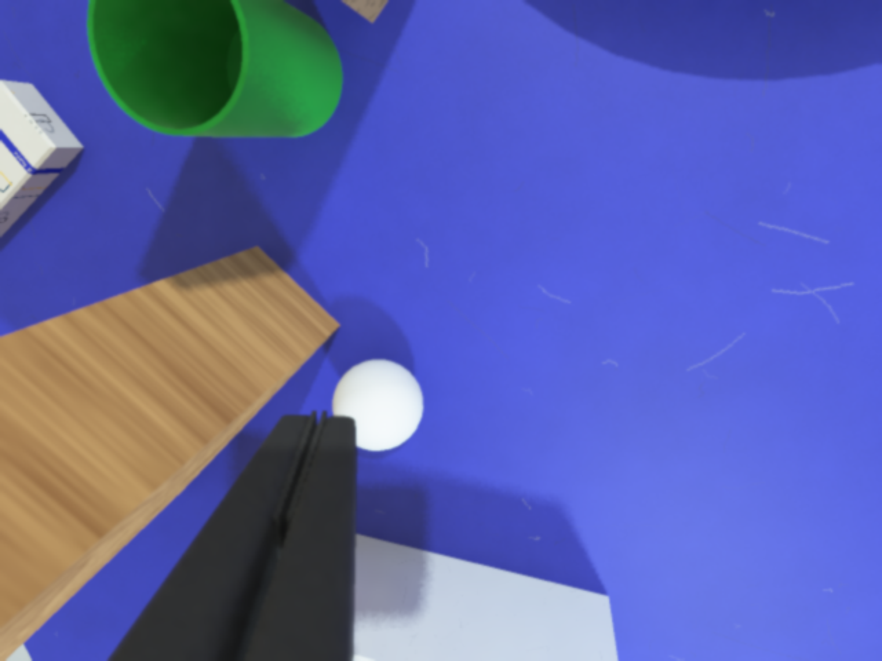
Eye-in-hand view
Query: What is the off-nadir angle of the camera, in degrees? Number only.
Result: 21
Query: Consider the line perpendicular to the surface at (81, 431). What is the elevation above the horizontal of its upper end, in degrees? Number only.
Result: 0
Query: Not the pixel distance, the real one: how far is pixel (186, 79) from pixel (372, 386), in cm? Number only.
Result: 8.6
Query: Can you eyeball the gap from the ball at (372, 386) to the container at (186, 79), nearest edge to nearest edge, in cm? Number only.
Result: 6.4
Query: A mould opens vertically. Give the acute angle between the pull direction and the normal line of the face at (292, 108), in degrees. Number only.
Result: 89
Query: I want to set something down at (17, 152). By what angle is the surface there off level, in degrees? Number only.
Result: 0
